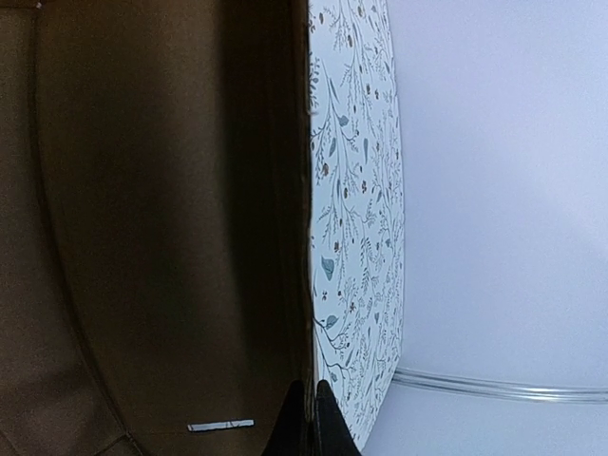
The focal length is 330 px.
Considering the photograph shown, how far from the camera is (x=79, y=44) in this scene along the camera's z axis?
0.08 m

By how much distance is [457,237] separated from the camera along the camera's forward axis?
0.58m

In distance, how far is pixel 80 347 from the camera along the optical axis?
9.9 centimetres

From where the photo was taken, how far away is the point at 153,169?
0.374 feet

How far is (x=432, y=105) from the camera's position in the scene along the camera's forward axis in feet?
1.68

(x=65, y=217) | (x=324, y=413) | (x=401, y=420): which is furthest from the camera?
(x=401, y=420)

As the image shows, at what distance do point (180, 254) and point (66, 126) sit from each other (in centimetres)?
6.7

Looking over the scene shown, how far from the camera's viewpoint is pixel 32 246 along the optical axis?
81 mm

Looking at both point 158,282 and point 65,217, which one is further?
point 158,282

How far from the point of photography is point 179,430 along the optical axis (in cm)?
12.5

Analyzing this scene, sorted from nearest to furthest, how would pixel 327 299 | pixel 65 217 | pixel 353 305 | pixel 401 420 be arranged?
pixel 65 217
pixel 327 299
pixel 353 305
pixel 401 420

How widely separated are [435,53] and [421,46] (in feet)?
0.09

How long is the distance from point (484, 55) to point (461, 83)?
66 mm

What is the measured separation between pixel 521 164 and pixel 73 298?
612 mm

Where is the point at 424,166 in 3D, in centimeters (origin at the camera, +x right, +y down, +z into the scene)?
(21.7, -10.9, 56.1)

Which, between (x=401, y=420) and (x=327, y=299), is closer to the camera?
(x=327, y=299)

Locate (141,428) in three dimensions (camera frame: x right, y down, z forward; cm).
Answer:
(-7.7, 9.5, 11.7)

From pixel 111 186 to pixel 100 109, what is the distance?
29 millimetres

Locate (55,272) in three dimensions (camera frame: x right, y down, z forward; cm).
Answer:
(-8.9, 1.6, 9.1)

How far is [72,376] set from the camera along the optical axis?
0.09 m

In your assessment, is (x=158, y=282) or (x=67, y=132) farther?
(x=158, y=282)

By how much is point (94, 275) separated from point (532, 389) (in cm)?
88.7

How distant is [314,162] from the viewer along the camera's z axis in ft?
0.86
